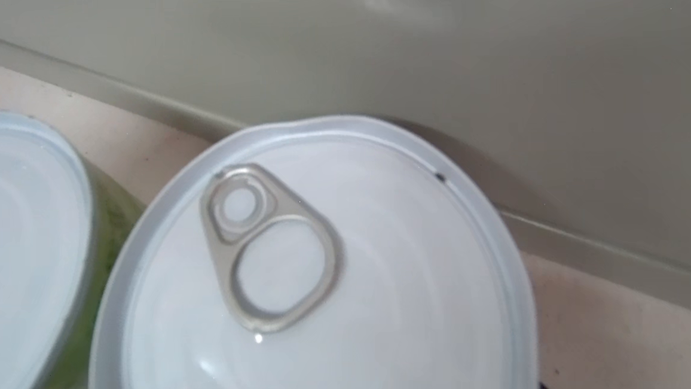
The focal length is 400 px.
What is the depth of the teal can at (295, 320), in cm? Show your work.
Real size ≈ 7.5 cm
Opposite edges: (98, 320), (535, 320)
Apparent size = 535 - 98 = 437 px
Distance from the camera = focal length * real size / apparent size = 400 * 7.5 / 437 = 6.9 cm
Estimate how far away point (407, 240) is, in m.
0.072
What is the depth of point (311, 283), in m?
0.071
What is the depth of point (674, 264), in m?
0.103
